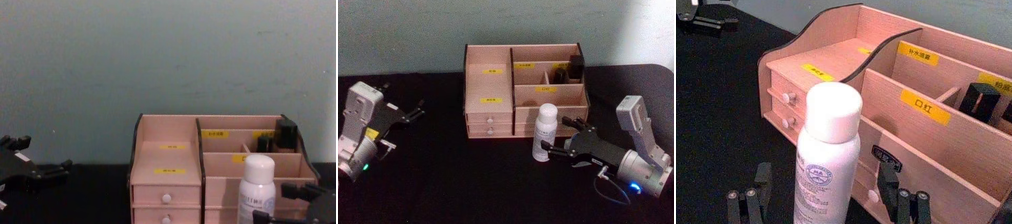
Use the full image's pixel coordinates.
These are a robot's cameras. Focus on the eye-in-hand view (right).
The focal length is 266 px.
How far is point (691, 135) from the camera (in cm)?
33.3
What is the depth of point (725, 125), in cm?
35.4
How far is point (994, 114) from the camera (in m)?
0.249
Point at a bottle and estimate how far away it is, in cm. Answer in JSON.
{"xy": [825, 162], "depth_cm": 16.5}
